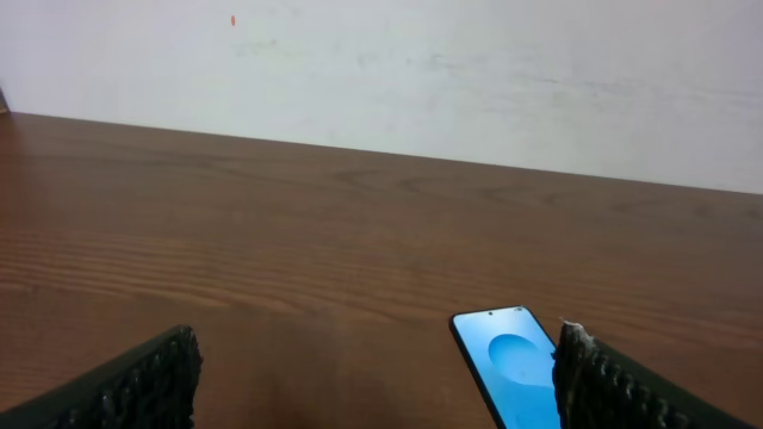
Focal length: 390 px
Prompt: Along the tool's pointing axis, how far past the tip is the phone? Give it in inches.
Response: 6

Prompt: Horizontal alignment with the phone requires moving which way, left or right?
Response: right

